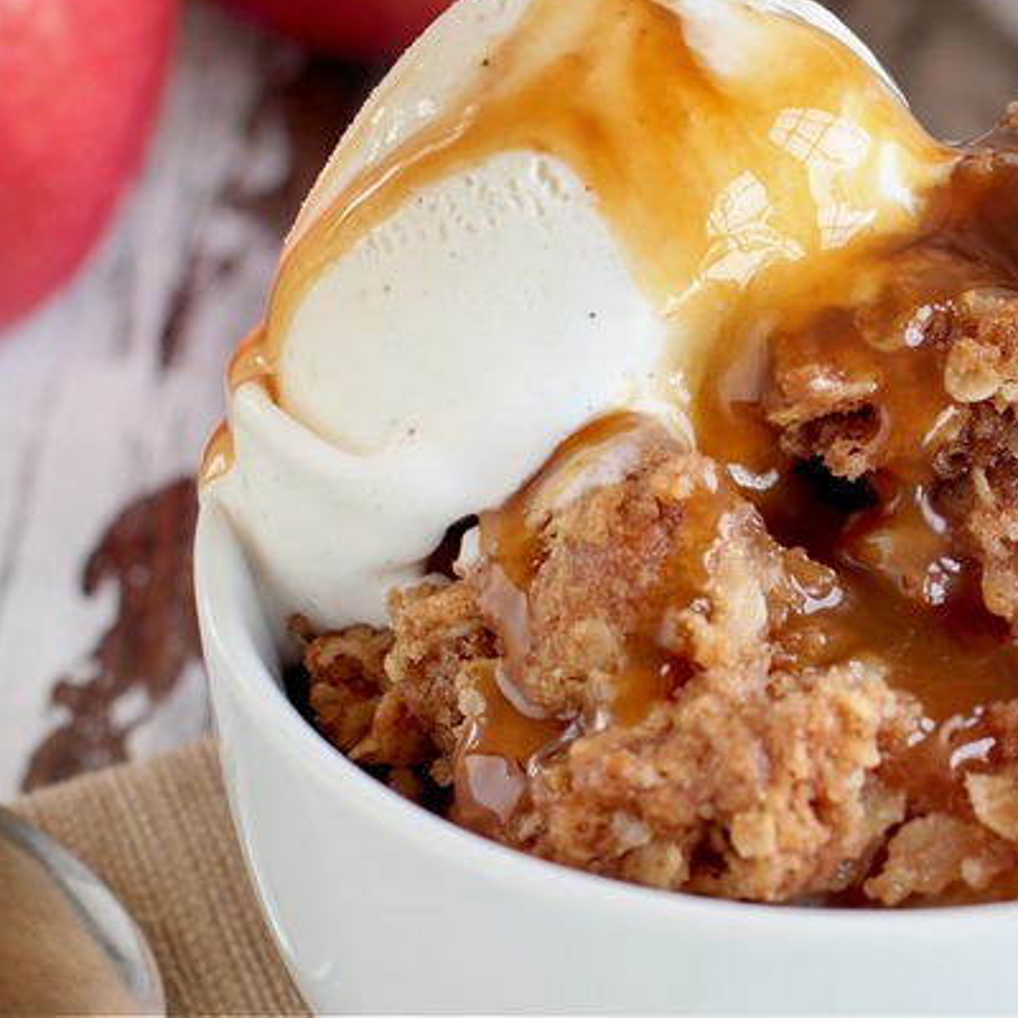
Input: How far off is the white bowl rim at pixel x=886, y=922 from whoever took this picture? Reply in plain English.
Output: About 24.8 cm.
Input: What is the depth value of the vanilla ice cream scoop? Reply in plain English.
Output: Approximately 27.9 cm.
Input: How far into the scene is the spot at pixel x=540, y=782, counting from the camera? Reply in plain English.
Output: 26.2 cm from the camera.
Input: Give me the range from the camera to the spot at pixel x=385, y=258. Reply in plain English.
Output: 28.2 cm from the camera.
Input: What distance is the spot at pixel x=917, y=713 from the camera at? Reply in plain English.
Output: That's 26.4 cm.
Input: How far is the spot at pixel x=446, y=474 from where the picture was taken? Reply in plain English.
Output: Roughly 27.7 cm from the viewpoint.
